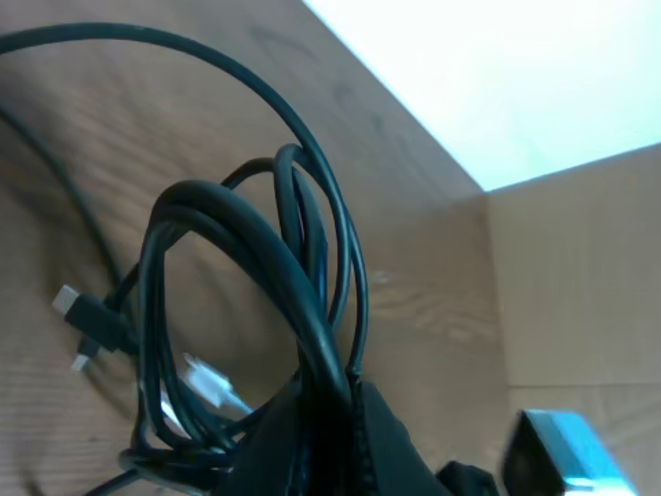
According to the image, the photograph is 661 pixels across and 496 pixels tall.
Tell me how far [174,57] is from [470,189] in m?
0.706

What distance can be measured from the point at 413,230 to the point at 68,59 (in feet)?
1.566

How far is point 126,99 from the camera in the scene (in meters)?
0.305

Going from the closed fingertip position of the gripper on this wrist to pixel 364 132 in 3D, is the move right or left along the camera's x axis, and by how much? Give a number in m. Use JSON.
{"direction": "right", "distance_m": 0.045}

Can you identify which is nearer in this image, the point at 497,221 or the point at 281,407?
the point at 281,407

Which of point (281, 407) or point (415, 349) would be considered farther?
point (415, 349)

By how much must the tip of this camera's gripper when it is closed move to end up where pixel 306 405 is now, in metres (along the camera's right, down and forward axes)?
(-0.004, -0.004, -0.011)

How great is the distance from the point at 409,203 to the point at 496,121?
24.9 cm

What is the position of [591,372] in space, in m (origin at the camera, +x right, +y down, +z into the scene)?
(0.456, 0.218, 0.774)

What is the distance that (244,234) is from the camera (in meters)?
0.087

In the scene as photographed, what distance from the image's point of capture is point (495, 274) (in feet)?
3.039

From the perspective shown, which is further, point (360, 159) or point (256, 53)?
point (360, 159)

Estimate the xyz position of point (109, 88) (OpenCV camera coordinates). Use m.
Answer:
(-0.147, -0.106, 0.296)

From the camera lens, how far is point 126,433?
260 millimetres

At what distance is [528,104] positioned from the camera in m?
0.716

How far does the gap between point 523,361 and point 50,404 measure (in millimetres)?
814

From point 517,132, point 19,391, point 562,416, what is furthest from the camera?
point 517,132

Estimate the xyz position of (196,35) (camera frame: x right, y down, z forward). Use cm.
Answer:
(-11.2, -17.8, 37.2)

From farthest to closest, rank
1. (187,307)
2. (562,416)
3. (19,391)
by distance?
(187,307) → (19,391) → (562,416)

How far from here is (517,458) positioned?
0.583 feet

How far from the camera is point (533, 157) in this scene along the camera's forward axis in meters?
0.861

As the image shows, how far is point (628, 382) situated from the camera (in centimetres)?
73.7

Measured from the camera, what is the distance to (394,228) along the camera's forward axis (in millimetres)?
600

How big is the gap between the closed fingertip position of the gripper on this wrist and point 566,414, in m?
0.127

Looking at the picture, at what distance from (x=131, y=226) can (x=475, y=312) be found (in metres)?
0.648

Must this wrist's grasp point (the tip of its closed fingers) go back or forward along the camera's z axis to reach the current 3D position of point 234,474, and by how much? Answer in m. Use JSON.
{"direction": "back", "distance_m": 0.036}

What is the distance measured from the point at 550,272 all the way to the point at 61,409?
0.845m
